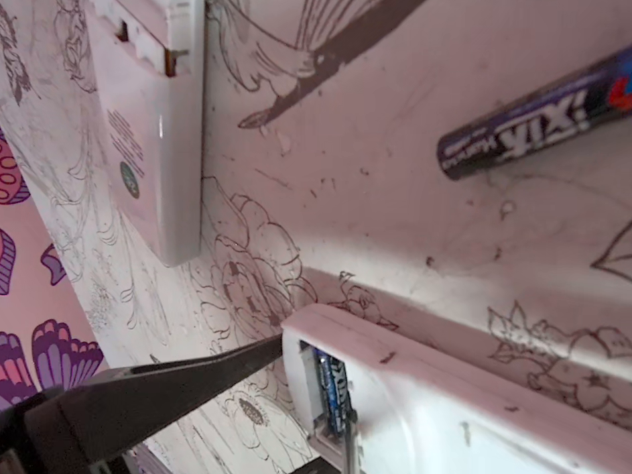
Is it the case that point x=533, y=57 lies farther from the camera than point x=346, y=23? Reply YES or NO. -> NO
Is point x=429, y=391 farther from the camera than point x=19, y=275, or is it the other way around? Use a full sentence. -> Between point x=429, y=391 and point x=19, y=275, the one lying at greater depth is point x=19, y=275.
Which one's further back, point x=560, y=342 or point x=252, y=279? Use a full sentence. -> Between point x=560, y=342 and point x=252, y=279, the object deeper in the scene is point x=252, y=279.
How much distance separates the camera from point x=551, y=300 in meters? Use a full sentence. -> The z-distance from the camera to point x=551, y=300 is 0.096 meters.
